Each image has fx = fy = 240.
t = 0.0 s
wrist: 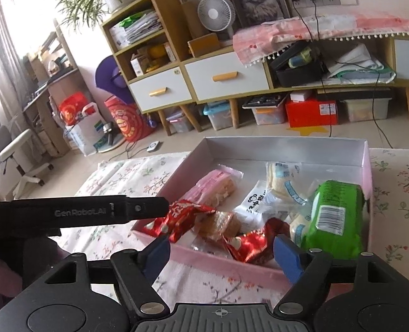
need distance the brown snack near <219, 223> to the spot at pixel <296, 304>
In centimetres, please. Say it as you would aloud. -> Twenty centimetres.
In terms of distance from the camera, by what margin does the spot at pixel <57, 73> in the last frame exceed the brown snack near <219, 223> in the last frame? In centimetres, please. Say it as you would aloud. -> One hundred thirty-nine centimetres.
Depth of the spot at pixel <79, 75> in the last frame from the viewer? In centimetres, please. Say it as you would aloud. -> One hundred seventy-four centimetres.
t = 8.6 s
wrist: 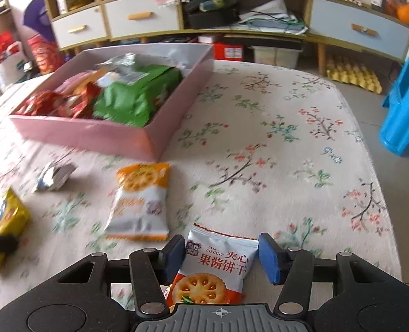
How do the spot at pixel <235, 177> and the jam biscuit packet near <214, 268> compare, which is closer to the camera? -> The jam biscuit packet near <214, 268>.
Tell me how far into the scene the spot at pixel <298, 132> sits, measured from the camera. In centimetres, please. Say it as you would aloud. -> Twenty-three centimetres.
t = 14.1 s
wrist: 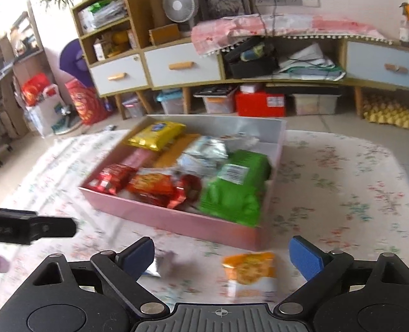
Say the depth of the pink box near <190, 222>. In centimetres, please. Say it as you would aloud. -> Twenty-three centimetres.
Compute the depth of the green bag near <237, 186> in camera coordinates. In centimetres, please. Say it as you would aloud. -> Twenty-one centimetres.
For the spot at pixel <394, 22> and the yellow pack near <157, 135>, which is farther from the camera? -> The spot at pixel <394, 22>.
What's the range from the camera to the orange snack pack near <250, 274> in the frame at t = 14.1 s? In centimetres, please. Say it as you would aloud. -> Nineteen centimetres.
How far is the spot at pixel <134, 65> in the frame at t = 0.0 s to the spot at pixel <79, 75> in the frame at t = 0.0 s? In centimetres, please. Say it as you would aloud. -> Ninety-four centimetres.
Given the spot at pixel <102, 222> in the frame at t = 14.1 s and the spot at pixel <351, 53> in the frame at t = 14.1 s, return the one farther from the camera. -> The spot at pixel <351, 53> in the frame at t = 14.1 s.
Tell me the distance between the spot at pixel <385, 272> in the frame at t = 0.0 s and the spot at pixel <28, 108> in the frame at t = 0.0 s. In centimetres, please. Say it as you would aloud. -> Two hundred eighty-three centimetres.
